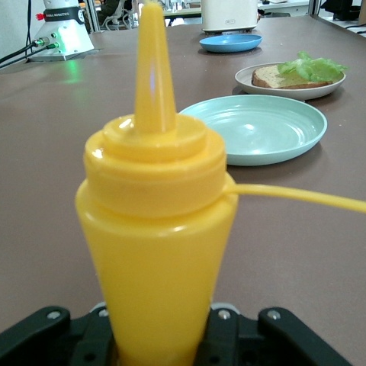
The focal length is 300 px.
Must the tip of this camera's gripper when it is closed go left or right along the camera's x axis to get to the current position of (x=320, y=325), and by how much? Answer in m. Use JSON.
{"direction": "right", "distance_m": 0.093}

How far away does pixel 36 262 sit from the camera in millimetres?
247

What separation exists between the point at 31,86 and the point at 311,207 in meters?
0.728

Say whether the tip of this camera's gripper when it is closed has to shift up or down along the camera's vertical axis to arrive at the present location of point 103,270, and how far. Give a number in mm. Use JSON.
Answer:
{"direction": "up", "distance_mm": 37}

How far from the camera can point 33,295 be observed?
0.720ft

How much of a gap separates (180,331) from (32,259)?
20.6cm

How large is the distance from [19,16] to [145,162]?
1477 millimetres

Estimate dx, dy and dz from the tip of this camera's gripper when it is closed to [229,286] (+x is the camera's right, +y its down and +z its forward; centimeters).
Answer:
(4.1, 1.4, 4.5)

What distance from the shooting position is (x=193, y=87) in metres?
0.618

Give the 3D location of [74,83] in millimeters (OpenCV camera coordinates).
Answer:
(-266, -244, 725)

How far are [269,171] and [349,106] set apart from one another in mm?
244

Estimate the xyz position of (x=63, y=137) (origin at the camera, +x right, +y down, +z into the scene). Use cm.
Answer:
(-18.4, -7.0, 45.7)

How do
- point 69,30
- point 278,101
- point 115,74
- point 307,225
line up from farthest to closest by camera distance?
point 69,30
point 115,74
point 278,101
point 307,225

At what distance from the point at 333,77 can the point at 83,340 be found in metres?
0.569

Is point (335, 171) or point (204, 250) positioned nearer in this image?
point (204, 250)

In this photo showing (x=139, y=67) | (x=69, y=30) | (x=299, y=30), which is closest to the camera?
(x=139, y=67)

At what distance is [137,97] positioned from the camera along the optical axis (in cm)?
6.5

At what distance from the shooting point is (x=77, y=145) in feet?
1.408

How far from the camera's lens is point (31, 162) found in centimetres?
40.0

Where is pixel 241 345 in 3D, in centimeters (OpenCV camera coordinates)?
(1.9, 5.4, 9.7)

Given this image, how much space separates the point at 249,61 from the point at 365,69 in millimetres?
275

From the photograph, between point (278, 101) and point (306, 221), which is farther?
point (278, 101)

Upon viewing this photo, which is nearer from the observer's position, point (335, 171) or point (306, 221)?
point (306, 221)

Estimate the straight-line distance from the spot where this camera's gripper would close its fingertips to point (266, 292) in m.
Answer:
0.078

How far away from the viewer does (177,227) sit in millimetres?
68

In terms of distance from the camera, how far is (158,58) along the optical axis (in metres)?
0.060

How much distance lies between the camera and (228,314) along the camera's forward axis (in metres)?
0.116
